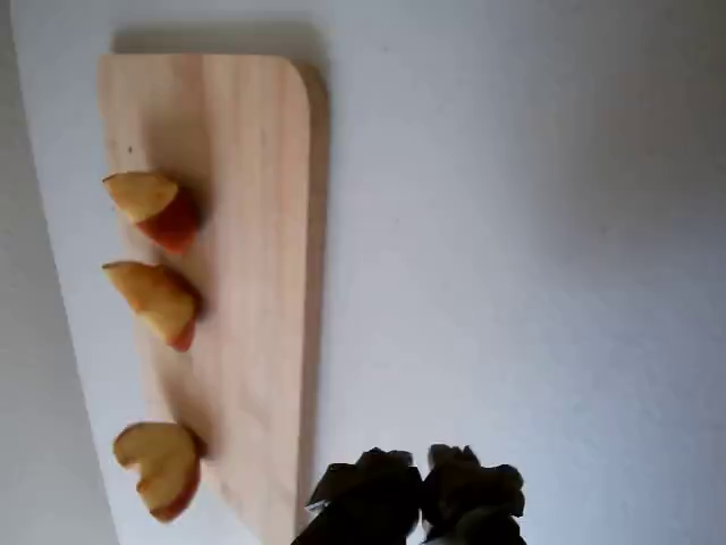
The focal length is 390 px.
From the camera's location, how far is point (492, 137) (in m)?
0.077

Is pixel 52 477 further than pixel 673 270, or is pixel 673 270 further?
pixel 52 477

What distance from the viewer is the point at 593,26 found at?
0.063m

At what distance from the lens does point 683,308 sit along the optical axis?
6.5cm

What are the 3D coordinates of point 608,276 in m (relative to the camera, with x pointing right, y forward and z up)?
(0.050, 0.071, 0.004)

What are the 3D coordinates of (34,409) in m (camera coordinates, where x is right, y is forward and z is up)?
(-0.320, 0.426, -0.120)

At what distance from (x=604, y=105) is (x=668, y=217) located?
21mm

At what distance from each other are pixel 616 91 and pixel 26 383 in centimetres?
52.0

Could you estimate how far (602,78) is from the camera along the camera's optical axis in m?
0.064

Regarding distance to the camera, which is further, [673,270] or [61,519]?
[61,519]

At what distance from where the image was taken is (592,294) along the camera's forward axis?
7.4 cm

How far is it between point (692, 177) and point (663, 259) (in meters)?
0.013

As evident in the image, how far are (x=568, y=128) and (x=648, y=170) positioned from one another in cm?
1.4

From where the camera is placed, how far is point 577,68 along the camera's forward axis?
66 millimetres

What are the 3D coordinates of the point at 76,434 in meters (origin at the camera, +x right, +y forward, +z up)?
(-0.297, 0.461, -0.159)

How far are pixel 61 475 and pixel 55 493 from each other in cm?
2.3

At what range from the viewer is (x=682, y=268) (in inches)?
2.51

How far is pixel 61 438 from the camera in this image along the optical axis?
1.481ft

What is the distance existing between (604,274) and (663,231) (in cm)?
1.1

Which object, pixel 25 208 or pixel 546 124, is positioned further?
pixel 25 208

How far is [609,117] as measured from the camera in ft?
0.213
